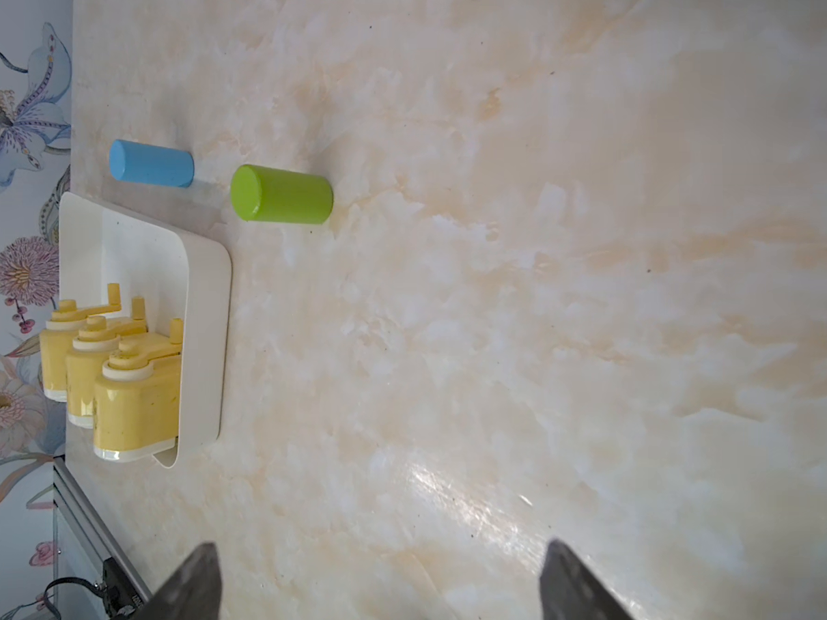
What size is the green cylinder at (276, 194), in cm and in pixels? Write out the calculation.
Physical size ~ 6.1 cm
Opposite edges: (231, 192), (333, 197)
Size in the image = sqrt((333 - 231)**2 + (197 - 192)**2) = 102 px
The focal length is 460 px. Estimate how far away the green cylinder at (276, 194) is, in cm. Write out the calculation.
Distance = focal length * physical size / size in the image = 460 * 6.1 / 102 = 27.5 cm
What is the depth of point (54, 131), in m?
0.584
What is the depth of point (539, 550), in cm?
22.7
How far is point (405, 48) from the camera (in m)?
0.252
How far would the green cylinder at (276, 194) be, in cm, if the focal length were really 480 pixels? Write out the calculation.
Distance = focal length * physical size / size in the image = 480 * 6.1 / 102 = 28.7 cm
